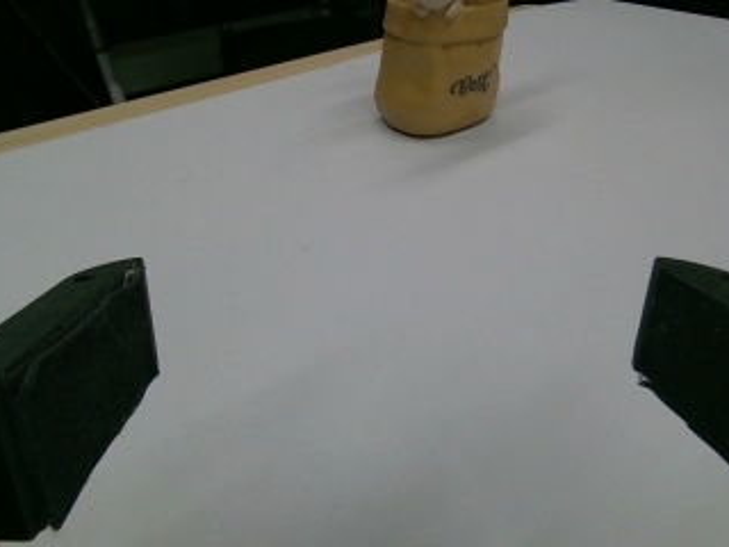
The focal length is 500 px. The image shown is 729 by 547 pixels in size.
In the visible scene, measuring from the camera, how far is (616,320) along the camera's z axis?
201 millimetres

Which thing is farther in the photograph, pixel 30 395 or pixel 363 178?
pixel 363 178

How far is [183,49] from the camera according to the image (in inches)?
60.91

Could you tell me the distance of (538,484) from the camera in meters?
0.150

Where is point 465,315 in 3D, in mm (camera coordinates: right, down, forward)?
(42, 17, 205)

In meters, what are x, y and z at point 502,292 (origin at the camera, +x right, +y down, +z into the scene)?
(0.060, 0.008, 0.215)

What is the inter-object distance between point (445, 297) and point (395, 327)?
0.028 meters

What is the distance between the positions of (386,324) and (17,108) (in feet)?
6.085

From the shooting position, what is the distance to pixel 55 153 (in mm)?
338

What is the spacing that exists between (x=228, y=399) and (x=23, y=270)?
5.61 inches

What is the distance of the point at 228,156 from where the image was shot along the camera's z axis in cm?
32.6

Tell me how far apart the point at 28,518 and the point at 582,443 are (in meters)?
0.151

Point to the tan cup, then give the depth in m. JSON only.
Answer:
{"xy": [440, 69], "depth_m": 0.302}

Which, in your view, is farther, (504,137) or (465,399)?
(504,137)

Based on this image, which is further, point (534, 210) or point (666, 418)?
point (534, 210)

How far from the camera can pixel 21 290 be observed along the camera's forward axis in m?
0.228

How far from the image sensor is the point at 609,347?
0.623 ft

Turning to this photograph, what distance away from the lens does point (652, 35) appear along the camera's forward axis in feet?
1.614
